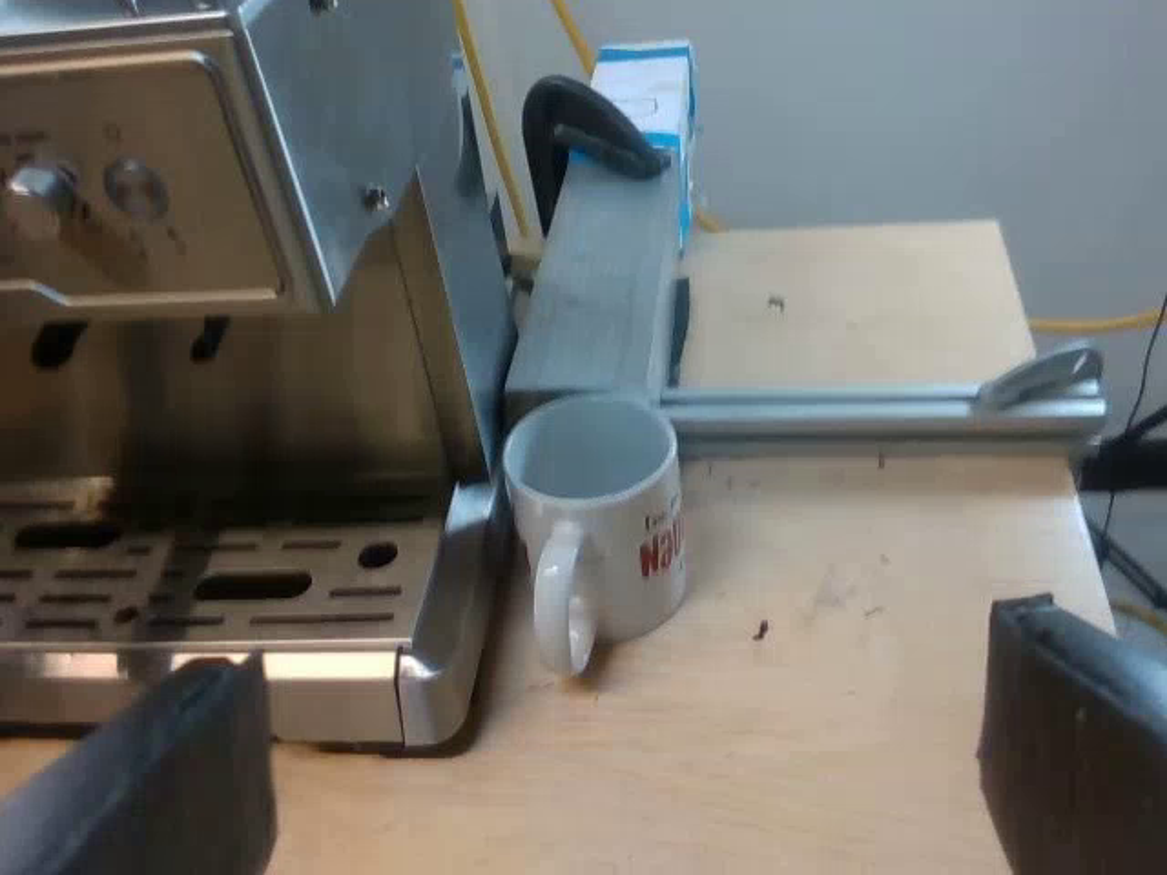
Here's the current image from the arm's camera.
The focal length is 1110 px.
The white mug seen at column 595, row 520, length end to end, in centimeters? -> Around 12.1 centimeters long.
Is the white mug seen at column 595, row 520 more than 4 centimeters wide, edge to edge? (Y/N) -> Y
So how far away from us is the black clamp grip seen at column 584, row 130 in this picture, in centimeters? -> Roughly 79.2 centimeters.
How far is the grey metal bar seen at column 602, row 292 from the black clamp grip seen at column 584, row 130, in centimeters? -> About 19.0 centimeters apart.
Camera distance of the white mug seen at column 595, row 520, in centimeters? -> 48.9 centimeters from the camera.
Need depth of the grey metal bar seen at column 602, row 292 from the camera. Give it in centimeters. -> About 65.8 centimeters.
